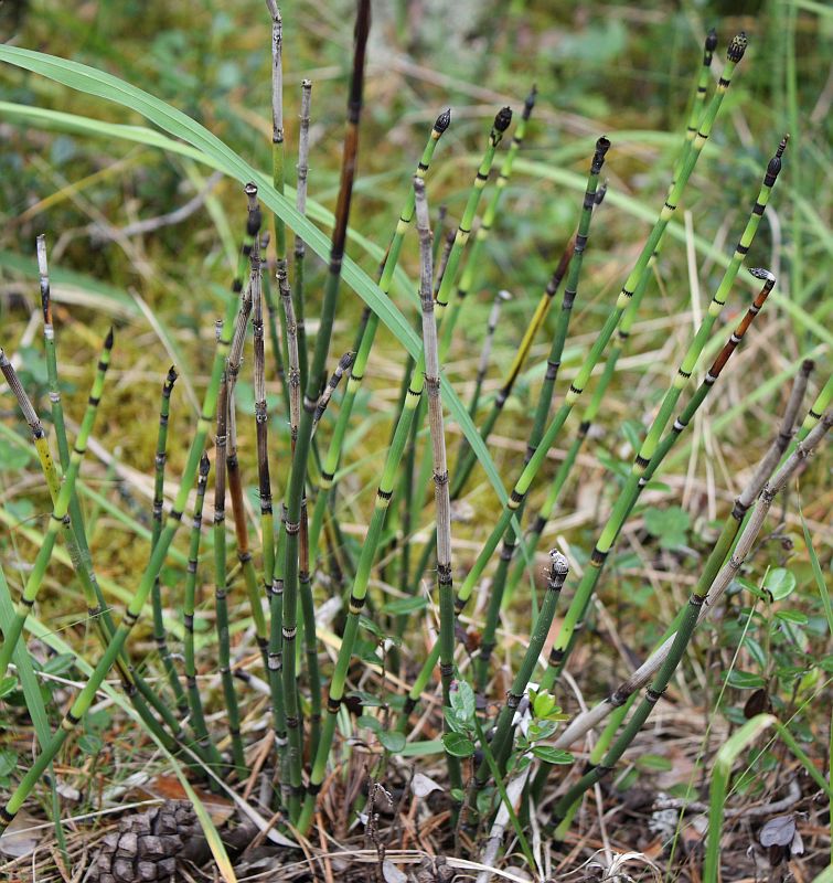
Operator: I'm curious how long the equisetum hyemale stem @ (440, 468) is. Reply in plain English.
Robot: The physical length of the equisetum hyemale stem @ (440, 468) comes to roughly 28.0 cm.
